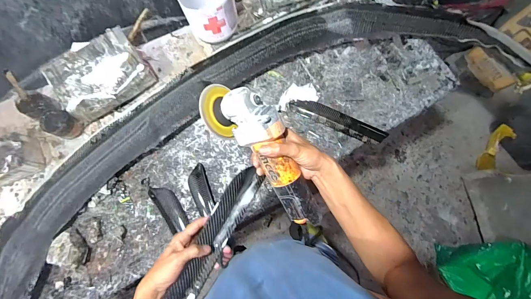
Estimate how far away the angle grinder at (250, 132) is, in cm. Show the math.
Opposite edges: (201, 91), (319, 221)
Real size ≈ 29.2 cm
Size in the image = sqrt((319 - 201)^2 + (221 - 91)^2) = 176 px
Focal length ≈ 280 px
Distance = focal length * real size / size in the image = 280 * 29.2 / 176 = 46.5 cm
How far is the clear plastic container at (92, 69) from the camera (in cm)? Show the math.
Opposite edges: (58, 100), (138, 52)
Real size ≈ 26.8 cm
Size in the image = sqrt((138 - 58)^2 + (100 - 52)^2) = 93 px
Distance = focal length * real size / size in the image = 280 * 26.8 / 93 = 80.7 cm
